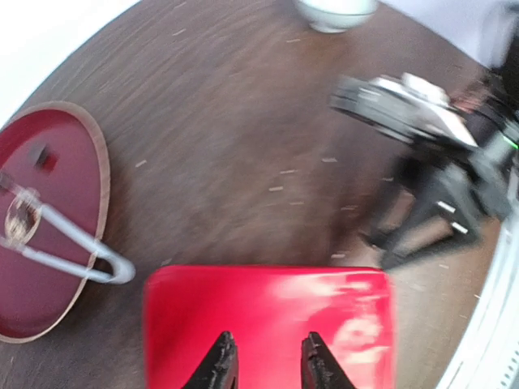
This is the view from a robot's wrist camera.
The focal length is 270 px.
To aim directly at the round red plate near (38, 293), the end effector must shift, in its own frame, down.
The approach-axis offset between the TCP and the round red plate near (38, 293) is 9.8 cm.
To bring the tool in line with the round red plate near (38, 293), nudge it left.
